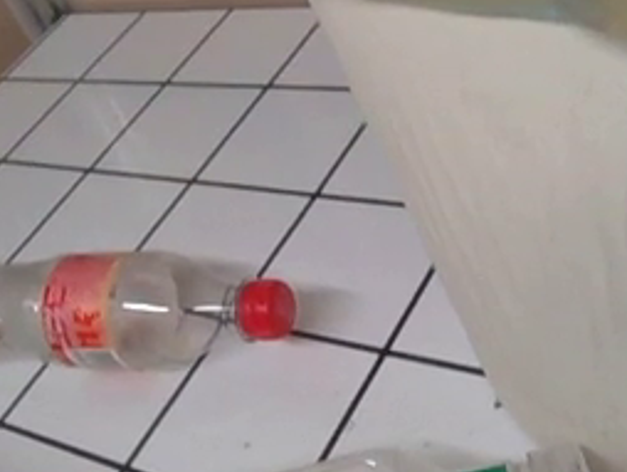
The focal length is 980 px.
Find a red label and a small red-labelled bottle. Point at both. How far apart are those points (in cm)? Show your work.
Red label: at (75, 302), depth ≈ 49.5 cm
Small red-labelled bottle: at (137, 310), depth ≈ 49.6 cm
Offset across the image ≈ 3.2 cm
Depth offset = 49.6 - 49.5 = 0.1 cm
Total distance = √(offset across the image² + depth offset²) = √(3.2² + 0.1²) = 3.2 cm
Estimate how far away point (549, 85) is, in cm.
22.5
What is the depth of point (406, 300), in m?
0.496
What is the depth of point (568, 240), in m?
0.269
